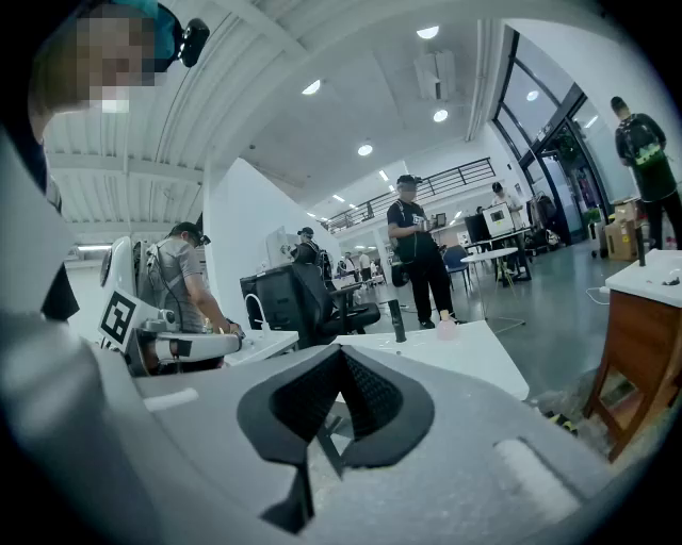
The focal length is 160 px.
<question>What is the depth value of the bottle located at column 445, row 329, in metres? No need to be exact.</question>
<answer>About 0.51 m.</answer>
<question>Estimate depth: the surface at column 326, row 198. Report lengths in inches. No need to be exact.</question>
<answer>Roughly 297 in.</answer>
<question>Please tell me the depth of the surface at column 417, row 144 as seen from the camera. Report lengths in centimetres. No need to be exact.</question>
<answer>It's about 506 cm away.</answer>
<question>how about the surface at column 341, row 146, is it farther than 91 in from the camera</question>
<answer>Yes</answer>
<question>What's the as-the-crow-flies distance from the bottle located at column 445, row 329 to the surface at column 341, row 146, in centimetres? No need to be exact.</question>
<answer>roughly 645 cm</answer>
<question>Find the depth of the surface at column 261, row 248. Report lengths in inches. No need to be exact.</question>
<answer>100 in or so.</answer>
